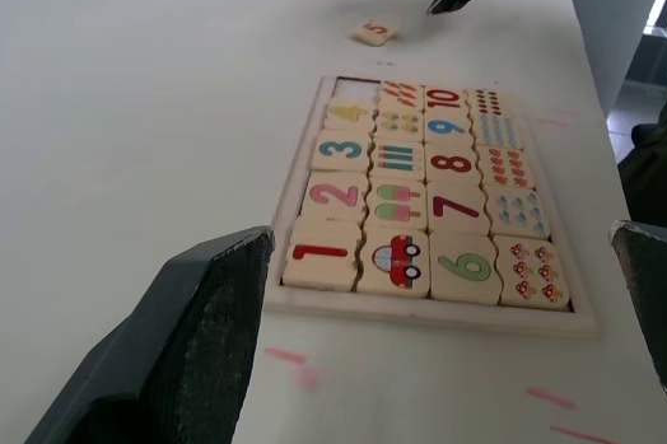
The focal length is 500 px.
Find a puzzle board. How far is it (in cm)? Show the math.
Location: (418, 215)
Opposite edges: (283, 191), (558, 215)
Apparent size = sqrt((558 - 283)**2 + (215 - 191)**2) = 276 px
Physical size ~ 13.1 cm
Distance from the camera = focal length * physical size / apparent size = 500 * 13.1 / 276 = 23.7 cm
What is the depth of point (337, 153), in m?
0.258
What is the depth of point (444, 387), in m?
0.164
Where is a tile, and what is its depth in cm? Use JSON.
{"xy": [528, 265], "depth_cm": 20.8}
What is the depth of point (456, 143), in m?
0.279
